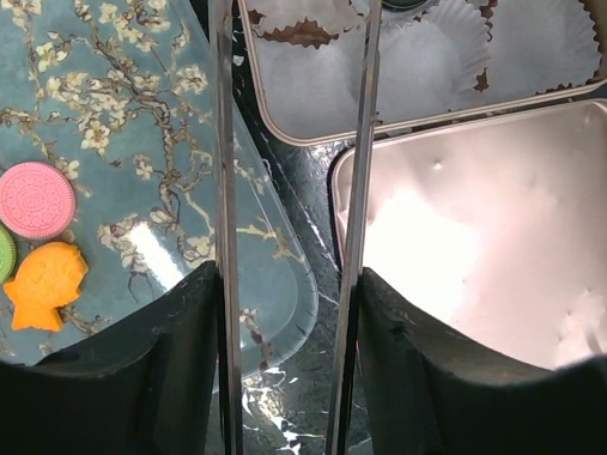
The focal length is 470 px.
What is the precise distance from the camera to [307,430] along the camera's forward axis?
1.031 ft

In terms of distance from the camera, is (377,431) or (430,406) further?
(377,431)

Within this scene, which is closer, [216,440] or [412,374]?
[412,374]

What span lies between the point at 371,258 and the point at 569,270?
0.428 ft

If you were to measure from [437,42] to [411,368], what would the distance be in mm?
219

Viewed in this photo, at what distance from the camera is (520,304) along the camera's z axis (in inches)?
12.06

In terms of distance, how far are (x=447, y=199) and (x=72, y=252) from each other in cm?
22.5

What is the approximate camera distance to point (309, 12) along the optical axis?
24.1 centimetres

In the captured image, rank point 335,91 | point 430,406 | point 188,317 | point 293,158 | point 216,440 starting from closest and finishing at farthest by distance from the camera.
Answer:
point 430,406
point 188,317
point 335,91
point 293,158
point 216,440

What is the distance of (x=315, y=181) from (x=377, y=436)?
0.191 metres

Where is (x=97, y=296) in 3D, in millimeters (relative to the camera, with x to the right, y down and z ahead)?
(-126, 42, 284)

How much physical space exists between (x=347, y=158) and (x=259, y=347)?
130 millimetres

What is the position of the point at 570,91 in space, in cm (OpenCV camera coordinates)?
(13.5, -6.9, 23.3)

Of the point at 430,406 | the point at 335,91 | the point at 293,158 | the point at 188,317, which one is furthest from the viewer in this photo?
the point at 293,158

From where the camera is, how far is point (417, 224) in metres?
0.293

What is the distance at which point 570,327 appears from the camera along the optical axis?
1.020 feet

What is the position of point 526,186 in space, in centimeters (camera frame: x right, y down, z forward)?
(14.0, -2.6, 29.3)

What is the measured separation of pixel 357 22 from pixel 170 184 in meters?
0.140

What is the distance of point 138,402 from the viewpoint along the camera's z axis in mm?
66

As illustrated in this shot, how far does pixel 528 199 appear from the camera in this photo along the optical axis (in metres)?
0.294

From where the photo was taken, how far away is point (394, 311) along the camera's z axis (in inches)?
4.10

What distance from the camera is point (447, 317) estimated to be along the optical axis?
305mm

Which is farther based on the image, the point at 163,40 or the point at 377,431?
the point at 163,40
